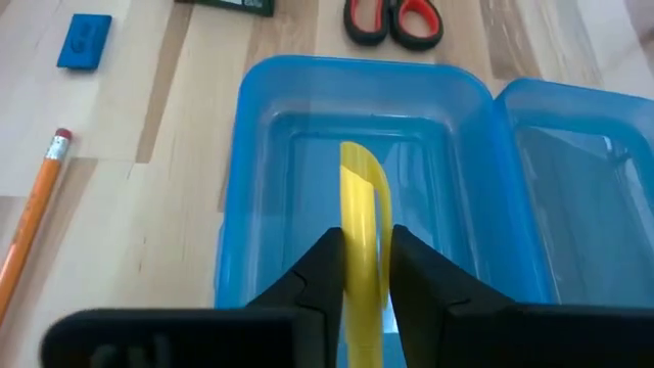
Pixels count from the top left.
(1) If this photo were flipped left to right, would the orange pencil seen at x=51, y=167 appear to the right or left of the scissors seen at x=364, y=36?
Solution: Right
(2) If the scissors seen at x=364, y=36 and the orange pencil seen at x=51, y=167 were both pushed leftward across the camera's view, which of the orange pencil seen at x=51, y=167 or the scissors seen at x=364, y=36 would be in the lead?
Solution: The orange pencil
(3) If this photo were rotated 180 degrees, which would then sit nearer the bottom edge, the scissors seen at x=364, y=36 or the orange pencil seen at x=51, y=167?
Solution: The scissors
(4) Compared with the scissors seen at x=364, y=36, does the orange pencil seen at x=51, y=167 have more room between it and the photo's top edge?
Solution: Yes
